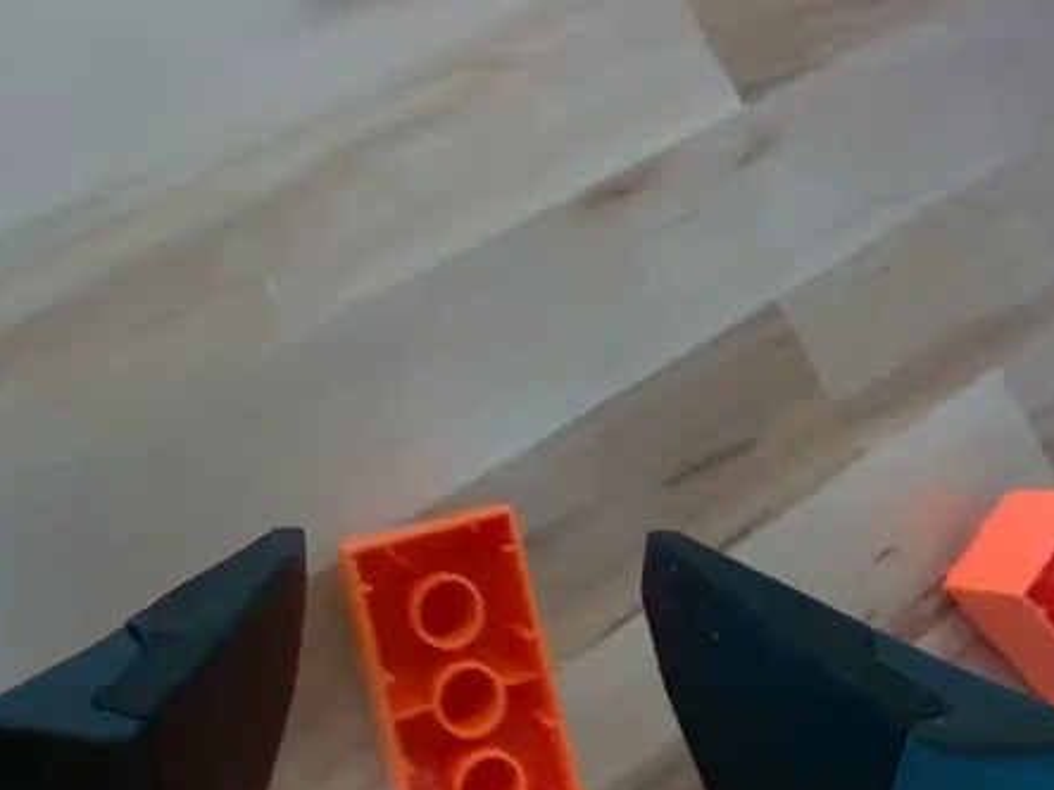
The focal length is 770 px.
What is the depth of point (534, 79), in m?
0.175
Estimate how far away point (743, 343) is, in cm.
18.0
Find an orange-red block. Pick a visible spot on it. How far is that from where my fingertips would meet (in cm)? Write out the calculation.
Where the fingertips would meet: pixel (490, 570), depth: about 11.0 cm
Orange-red block: pixel (438, 579), depth: about 13.6 cm
Forward = object depth - fingertip depth = 13.6 - 11.0 = 2.6 cm
Right of the fingertips: about -0.7 cm
Down from the fingertips: about 0.6 cm
Straight-line distance = sqrt(forward^2 + right^2 + down^2) = sqrt(2.6^2 + (-0.7)^2 + 0.6^2) = 2.8 cm
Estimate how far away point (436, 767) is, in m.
0.135
